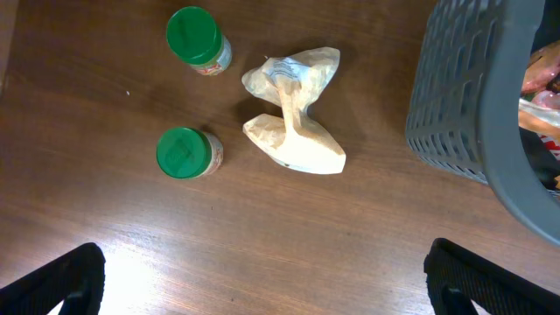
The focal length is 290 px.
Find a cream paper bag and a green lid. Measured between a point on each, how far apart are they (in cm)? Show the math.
Cream paper bag: at (289, 82), depth ≈ 36.3 cm
Green lid: at (193, 30), depth ≈ 35.3 cm
Gap in the image plane ≈ 13.5 cm
Depth gap = 36.3 − 35.3 = 1.0 cm
Distance = √(gap in the image plane² + depth gap²) = √(13.5² + 1.0²) = 13.5 cm
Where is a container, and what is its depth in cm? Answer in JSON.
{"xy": [479, 149], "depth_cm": 13.9}
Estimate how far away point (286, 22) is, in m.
0.427
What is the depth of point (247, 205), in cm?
43.2
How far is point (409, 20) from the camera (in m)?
0.411
